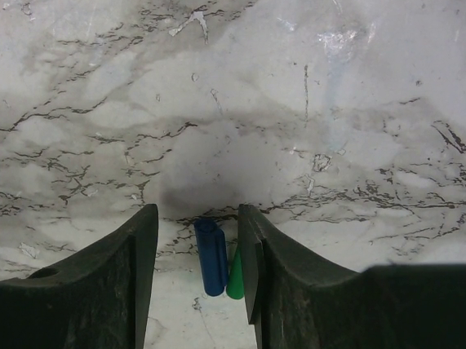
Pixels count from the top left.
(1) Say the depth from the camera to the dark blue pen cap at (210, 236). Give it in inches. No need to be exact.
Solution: The depth is 6 in.
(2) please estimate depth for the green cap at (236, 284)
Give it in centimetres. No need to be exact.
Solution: The camera is 16 cm from the green cap at (236, 284).
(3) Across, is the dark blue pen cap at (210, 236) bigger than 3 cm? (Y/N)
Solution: N.
